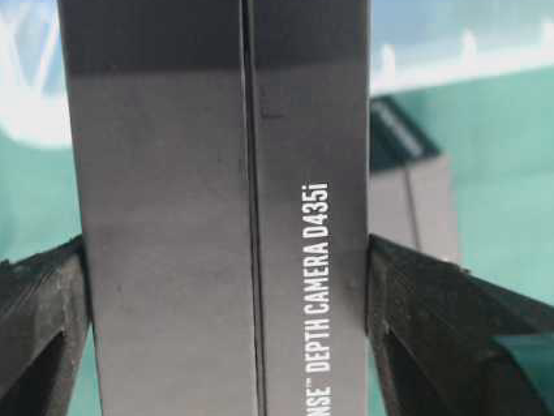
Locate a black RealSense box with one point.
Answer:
(204, 180)
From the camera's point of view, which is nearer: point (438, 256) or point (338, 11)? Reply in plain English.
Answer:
Point (338, 11) is the nearer one.
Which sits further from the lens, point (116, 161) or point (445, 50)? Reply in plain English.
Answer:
My answer is point (445, 50).
